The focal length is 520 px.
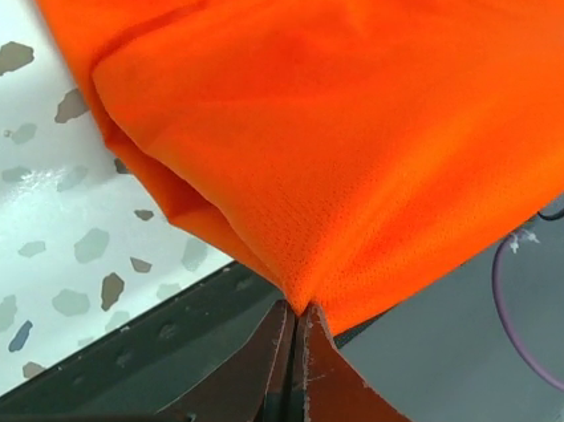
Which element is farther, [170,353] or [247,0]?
[170,353]

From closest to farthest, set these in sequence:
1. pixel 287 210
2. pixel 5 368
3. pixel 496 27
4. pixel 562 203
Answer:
pixel 287 210
pixel 496 27
pixel 5 368
pixel 562 203

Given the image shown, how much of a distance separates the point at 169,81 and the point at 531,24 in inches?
6.60

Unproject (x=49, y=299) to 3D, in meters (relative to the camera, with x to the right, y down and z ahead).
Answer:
(-0.113, 0.043, 0.261)

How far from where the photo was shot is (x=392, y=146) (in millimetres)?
173

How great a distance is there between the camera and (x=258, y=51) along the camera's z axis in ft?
0.812

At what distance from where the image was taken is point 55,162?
248 millimetres

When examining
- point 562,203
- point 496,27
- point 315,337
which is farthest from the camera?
point 562,203

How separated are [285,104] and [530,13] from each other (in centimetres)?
13.0

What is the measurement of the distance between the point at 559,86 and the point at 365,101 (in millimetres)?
76

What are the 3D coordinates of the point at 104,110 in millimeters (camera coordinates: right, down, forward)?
(-82, -46, 248)

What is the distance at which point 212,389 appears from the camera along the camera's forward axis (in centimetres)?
8.5

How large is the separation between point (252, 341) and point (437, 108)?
0.123 meters

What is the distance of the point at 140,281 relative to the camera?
28.7 cm

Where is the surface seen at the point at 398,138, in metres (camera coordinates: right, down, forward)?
(0.040, -0.025, 0.176)

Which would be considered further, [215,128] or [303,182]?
[215,128]

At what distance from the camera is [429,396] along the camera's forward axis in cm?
48.5

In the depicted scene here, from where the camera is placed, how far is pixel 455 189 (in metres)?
0.164

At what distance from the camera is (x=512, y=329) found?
21.59 inches

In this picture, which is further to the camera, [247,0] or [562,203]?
[562,203]

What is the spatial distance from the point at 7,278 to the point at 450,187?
20.3 cm

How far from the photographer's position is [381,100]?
0.658 feet

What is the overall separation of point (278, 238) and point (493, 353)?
0.482 m
